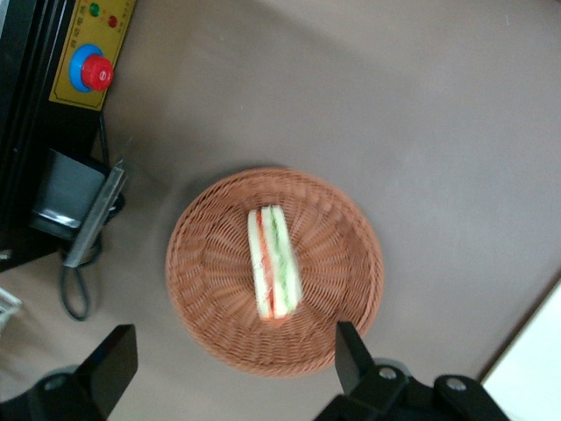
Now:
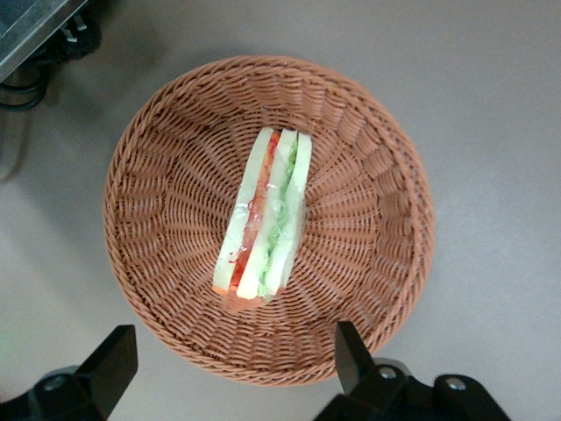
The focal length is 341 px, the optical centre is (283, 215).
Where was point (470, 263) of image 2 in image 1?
[411, 236]
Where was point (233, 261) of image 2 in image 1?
[267, 298]
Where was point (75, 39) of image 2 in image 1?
[113, 207]
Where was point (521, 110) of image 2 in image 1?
[394, 136]
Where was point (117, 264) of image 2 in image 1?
[194, 333]
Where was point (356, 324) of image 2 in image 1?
[357, 305]
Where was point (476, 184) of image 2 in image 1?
[390, 188]
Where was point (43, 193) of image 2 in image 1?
[122, 310]
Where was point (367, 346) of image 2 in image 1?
[368, 315]
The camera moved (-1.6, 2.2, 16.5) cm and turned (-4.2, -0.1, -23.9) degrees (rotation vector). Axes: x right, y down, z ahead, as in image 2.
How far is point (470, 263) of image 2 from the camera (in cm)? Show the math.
Same point in image 1: (411, 236)
Lens distortion: small
With the camera's turn undone = (411, 236) rotated by (4.2, 0.1, 23.9) degrees = (396, 262)
Disparity in x = 396 - 470 = -74 px
Pixels from centre = 396 - 283 = 113 px
Depth = (focal length × move right - pixels from centre × move ahead) / disparity = (341 × (-1.6) - 113 × 16.5) / (-74) = (-545.6 - 1864.5) / (-74) = -2410.1 / (-74) = 32.6 cm
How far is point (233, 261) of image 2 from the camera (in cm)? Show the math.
Same point in image 1: (267, 298)
Lens distortion: small
With the camera's turn undone = (267, 298) rotated by (4.2, 0.1, 23.9) degrees = (241, 259)
Disparity in x = 241 - 233 = 8 px, too small to triangulate
Depth ≈ 23.1 cm
